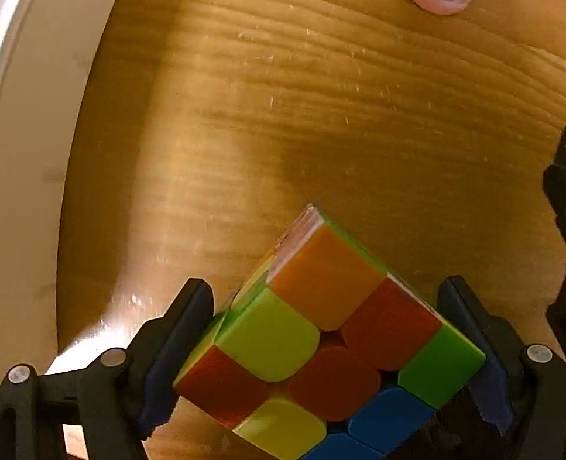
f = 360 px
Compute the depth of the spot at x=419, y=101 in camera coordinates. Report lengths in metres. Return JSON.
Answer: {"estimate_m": 0.177}
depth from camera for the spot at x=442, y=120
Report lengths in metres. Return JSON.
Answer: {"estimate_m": 0.180}
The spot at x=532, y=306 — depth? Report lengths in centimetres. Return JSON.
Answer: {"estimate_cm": 20.5}
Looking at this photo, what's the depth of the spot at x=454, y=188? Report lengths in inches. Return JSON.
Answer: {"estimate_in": 7.3}
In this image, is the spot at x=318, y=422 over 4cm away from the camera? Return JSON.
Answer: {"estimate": true}
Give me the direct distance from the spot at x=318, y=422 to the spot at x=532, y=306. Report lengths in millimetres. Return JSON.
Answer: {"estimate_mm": 209}
